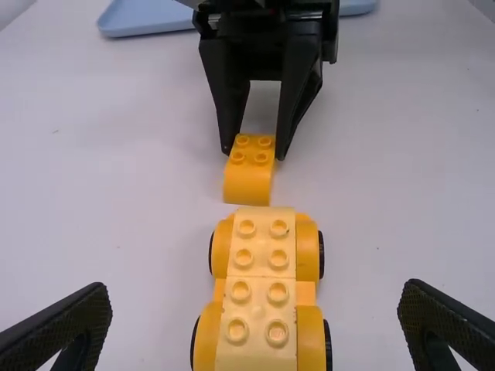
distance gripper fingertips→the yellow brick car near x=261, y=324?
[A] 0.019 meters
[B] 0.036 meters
[B] 0.036 meters
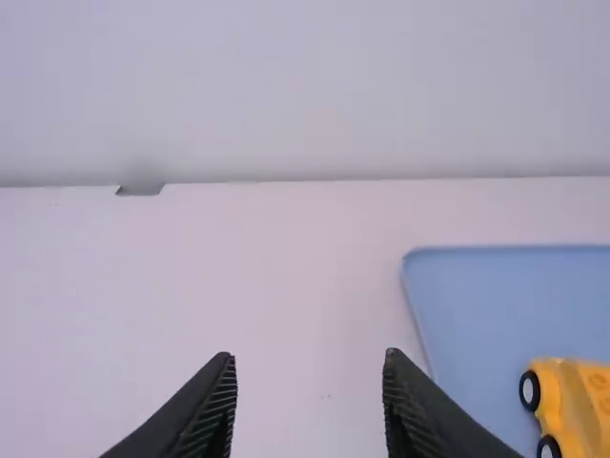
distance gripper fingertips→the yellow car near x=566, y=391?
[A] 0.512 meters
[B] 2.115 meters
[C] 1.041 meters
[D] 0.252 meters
[D] 0.252 meters
